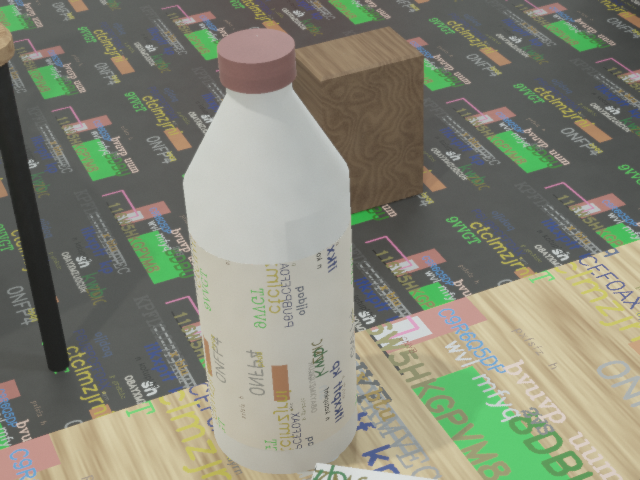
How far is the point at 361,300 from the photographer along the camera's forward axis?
66.96 inches

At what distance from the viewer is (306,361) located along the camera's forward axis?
53.3 centimetres

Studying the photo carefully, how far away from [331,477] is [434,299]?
47.94 inches

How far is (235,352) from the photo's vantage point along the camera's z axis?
53.3 cm

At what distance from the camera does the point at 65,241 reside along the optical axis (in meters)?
1.846

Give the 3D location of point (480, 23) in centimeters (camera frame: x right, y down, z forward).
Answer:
(30.5, -41.1, 238.4)

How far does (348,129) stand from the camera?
178.4cm

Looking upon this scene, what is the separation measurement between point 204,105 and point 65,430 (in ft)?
5.260

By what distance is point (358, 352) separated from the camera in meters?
0.635

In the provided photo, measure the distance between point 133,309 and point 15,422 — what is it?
246mm

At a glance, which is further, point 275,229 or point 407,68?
point 407,68

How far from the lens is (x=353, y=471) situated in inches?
19.27

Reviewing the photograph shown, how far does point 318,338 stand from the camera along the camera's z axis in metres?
0.530

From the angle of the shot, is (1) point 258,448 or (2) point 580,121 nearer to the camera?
(1) point 258,448

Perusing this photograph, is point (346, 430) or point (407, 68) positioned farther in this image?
point (407, 68)

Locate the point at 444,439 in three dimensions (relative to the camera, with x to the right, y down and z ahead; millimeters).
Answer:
(58, 92, 582)

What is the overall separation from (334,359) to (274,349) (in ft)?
0.103
